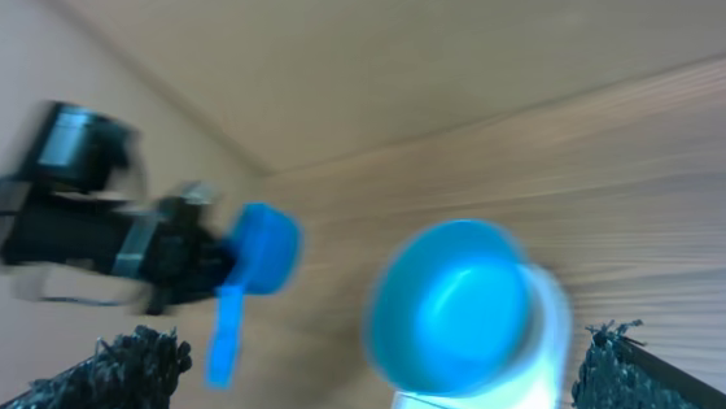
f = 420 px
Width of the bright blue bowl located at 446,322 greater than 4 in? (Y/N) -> Y
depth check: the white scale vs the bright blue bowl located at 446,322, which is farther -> bright blue bowl
